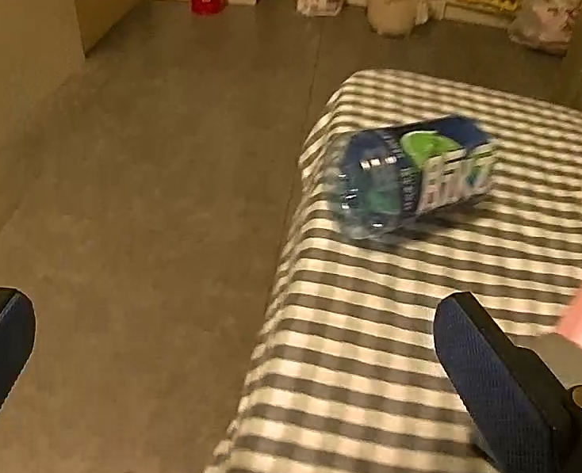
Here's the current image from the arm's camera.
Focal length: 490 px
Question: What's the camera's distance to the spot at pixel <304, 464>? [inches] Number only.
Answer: 8.8

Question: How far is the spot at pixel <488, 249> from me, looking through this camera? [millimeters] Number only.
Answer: 330

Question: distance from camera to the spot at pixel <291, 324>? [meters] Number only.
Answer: 0.279

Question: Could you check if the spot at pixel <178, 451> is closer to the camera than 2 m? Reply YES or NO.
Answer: YES.

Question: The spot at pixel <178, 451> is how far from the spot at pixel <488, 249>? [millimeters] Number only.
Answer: 572

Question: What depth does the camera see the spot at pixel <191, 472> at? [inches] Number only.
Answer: 26.5

